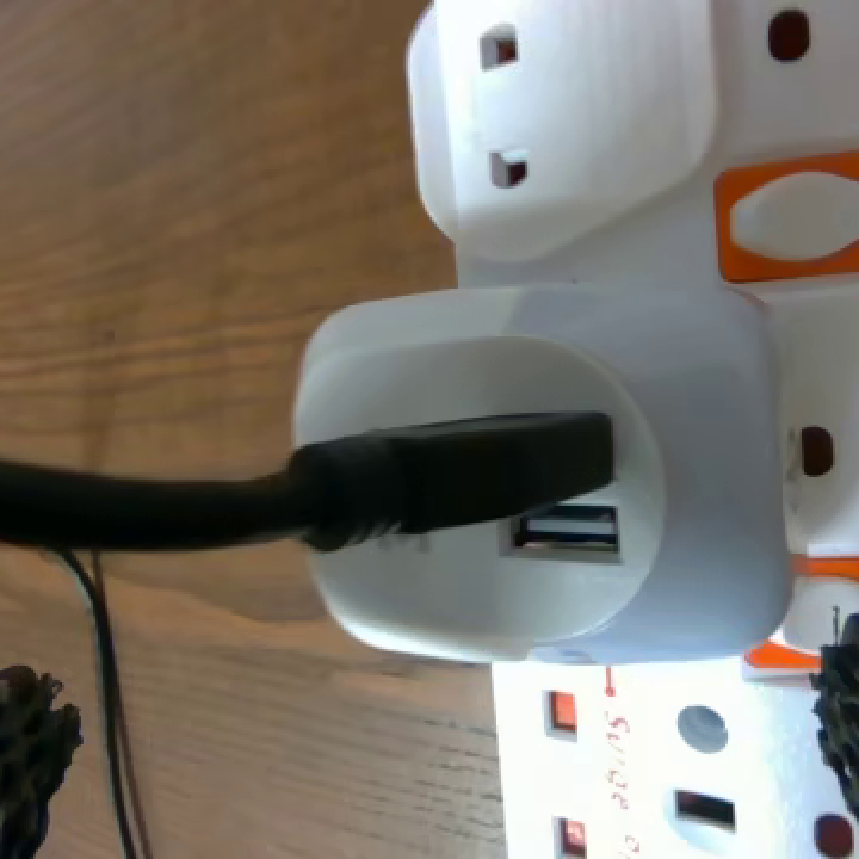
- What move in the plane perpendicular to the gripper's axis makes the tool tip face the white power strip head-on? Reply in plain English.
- That's 0.033 m to the right and 0.063 m up.
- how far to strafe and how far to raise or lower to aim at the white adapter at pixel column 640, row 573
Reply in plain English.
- Just 0.024 m to the right and 0.023 m up.
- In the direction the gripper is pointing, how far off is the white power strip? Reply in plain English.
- Roughly 0.041 m ahead of the tips.
